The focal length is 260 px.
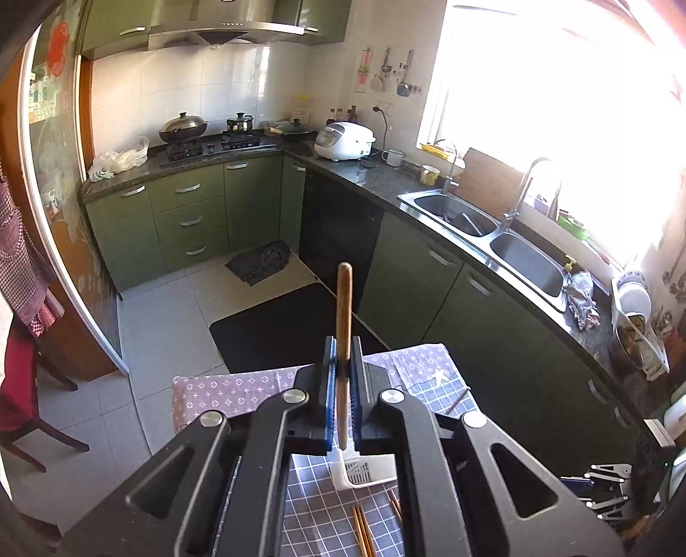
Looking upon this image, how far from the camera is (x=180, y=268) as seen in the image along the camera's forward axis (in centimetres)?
153.4

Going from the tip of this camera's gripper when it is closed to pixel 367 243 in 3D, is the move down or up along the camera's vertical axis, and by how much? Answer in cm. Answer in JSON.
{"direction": "up", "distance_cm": 20.8}

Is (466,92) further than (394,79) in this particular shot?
No

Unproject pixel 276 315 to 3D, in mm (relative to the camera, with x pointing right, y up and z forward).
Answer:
(-367, -198, 1483)

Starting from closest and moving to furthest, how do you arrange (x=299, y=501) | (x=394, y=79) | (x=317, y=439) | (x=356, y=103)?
(x=317, y=439) < (x=299, y=501) < (x=394, y=79) < (x=356, y=103)

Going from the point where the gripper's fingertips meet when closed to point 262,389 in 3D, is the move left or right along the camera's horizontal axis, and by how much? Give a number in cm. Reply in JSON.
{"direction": "left", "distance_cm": 14.7}

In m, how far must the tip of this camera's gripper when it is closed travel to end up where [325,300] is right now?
1.497

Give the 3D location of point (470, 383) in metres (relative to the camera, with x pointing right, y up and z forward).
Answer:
(0.547, -0.432, 0.950)

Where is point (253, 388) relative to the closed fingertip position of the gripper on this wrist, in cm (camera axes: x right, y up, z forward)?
(-16.5, -17.0, 32.2)

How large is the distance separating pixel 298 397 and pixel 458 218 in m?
1.153

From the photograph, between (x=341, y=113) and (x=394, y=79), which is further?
(x=341, y=113)

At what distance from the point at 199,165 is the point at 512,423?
1973 millimetres

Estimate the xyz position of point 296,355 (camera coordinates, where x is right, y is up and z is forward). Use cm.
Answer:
(-22.6, -38.0, 129.4)

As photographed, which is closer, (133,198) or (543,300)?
(543,300)

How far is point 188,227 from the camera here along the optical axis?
4.595ft

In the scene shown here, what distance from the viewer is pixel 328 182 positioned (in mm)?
1261

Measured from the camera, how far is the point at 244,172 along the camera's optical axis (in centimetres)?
142.2

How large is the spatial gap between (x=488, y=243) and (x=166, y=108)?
2025 millimetres

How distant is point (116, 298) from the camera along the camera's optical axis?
124.5 cm

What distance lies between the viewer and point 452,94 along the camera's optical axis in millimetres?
1145

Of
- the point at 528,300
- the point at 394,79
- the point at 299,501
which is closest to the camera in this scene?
the point at 299,501

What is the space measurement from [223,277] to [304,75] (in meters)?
1.722

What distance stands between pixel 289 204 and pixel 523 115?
1.509 metres

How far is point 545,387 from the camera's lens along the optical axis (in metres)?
0.661

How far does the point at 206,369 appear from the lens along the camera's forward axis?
1158mm

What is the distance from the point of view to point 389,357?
55.6cm

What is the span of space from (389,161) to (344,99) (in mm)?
628
